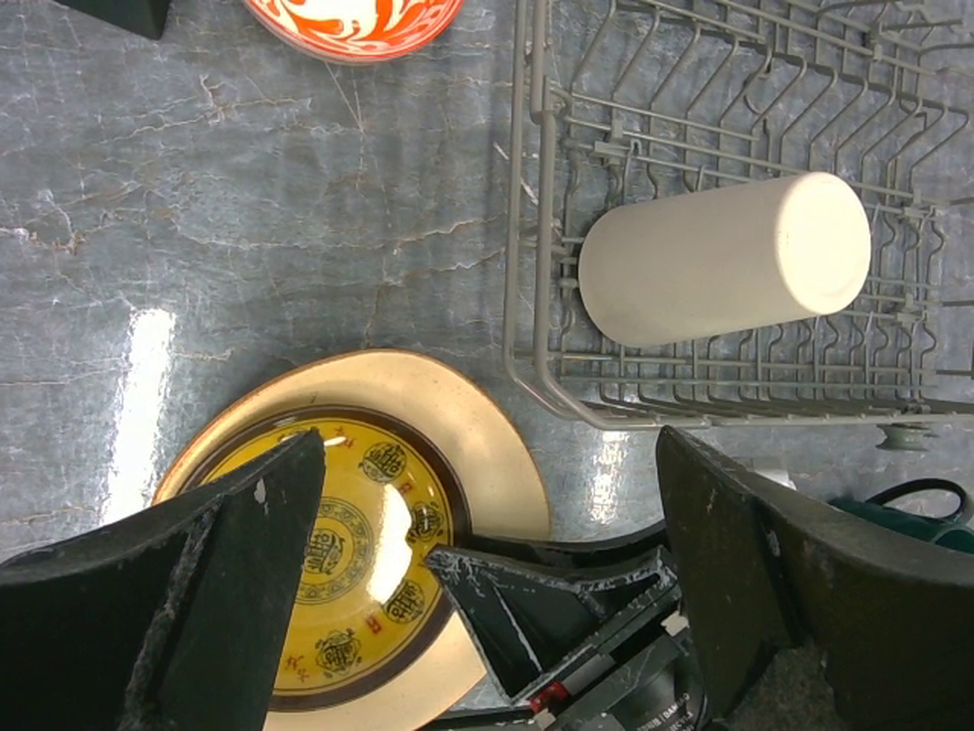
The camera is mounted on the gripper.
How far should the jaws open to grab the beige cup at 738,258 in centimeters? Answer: 7 cm
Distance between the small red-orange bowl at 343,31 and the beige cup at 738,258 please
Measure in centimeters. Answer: 22 cm
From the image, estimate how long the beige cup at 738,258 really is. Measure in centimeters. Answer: 15 cm
